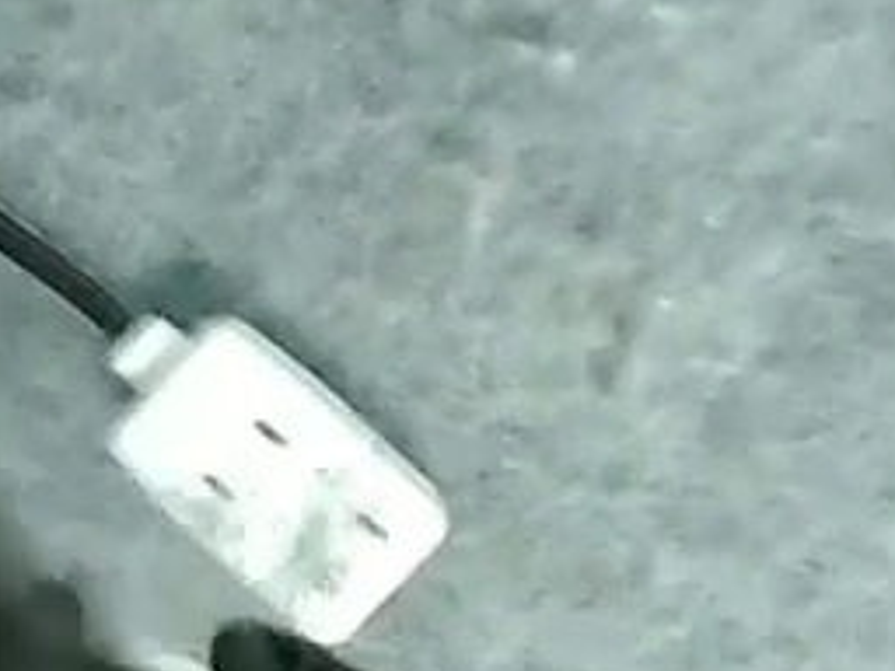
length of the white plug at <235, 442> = 2.4 inches
